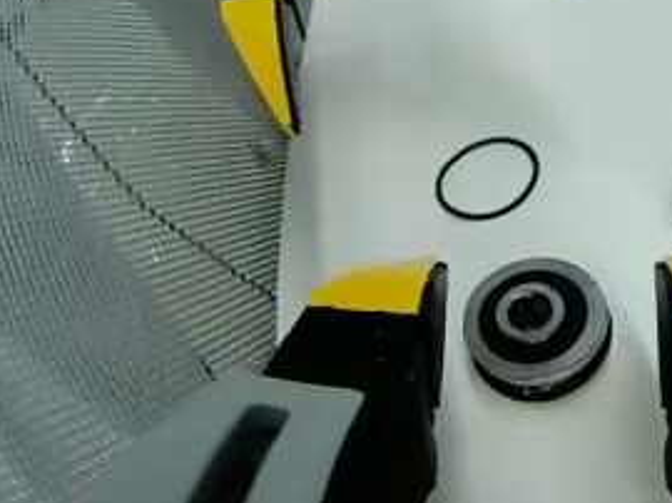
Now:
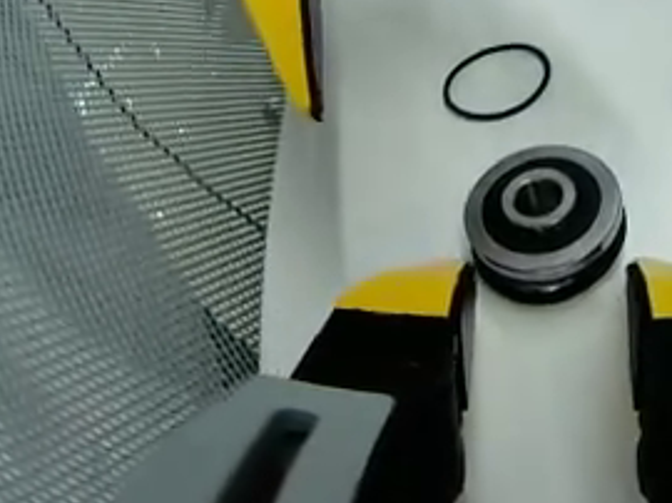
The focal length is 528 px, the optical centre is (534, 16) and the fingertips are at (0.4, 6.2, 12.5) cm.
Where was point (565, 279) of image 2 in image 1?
[558, 383]
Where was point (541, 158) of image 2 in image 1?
[528, 269]
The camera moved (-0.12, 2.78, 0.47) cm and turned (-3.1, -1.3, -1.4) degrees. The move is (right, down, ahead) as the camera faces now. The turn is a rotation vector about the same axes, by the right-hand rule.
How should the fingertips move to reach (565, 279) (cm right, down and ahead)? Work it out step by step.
Same point in image 1: (558, 383)
Lens distortion: too large to triangulate
Estimated depth ≈ 11.6 cm
Right of the camera ≈ 0.7 cm
Down from the camera ≈ 6.4 cm
Offset = (right, down, depth) − fingertips = (0.7, 6.4, 11.6) − (0.4, 6.2, 12.5) = (0.3, 0.2, -0.9) cm
Would the fingertips close on that exact spot? yes
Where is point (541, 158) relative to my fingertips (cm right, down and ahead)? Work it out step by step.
Same point in image 1: (528, 269)
Lens distortion: too large to triangulate
Estimated depth ≈ 14.2 cm
Right of the camera = (x − centre x) × depth / focal length = (541 − 534) × 14.2 / 528 = 0.2 cm
Down from the camera = (y − centre y) × depth / focal length = (158 − 16) × 14.2 / 528 = 3.8 cm
Offset = (right, down, depth) − fingertips = (0.2, 3.8, 14.2) − (0.4, 6.2, 12.5) = (-0.2, -2.4, 1.7) cm
Would the fingertips close on that exact spot? no
